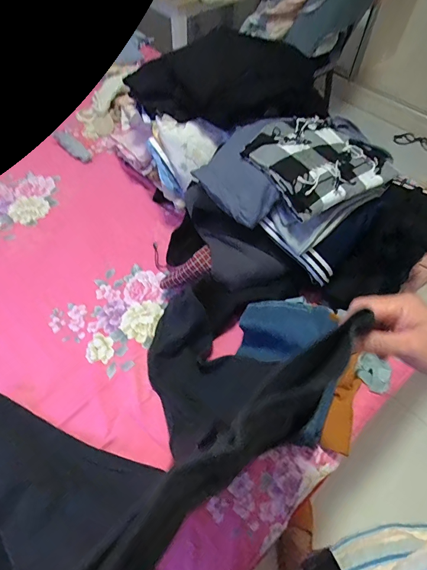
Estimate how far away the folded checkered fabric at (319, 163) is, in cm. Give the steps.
Opposite edges: (273, 121), (346, 200)
Real size ≈ 25.4 cm
Size in the image = √((346 − 273)² + (200 − 121)²) = 108 px
Focal length ≈ 370 px
Depth = focal length × real size ÷ size in the image = 370 × 25.4 ÷ 108 = 87.0 cm
